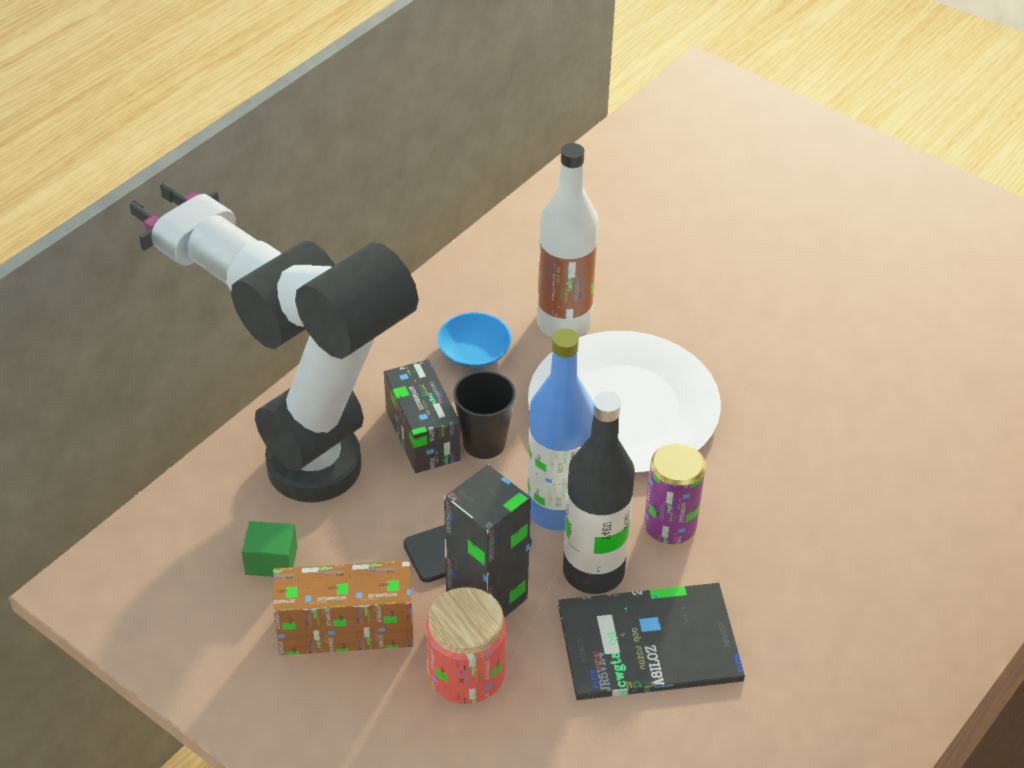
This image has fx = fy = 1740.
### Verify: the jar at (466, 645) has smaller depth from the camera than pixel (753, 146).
yes

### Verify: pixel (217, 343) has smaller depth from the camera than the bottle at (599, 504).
no

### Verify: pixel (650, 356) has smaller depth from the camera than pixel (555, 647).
no

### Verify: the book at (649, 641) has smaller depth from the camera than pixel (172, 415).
yes

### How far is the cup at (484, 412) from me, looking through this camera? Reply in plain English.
Estimated at 7.4 ft.

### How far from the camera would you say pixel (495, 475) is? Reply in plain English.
It's about 6.5 ft away.

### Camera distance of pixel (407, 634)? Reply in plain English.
Around 6.6 ft.

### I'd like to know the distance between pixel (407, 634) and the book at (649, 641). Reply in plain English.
It's about 0.9 ft.

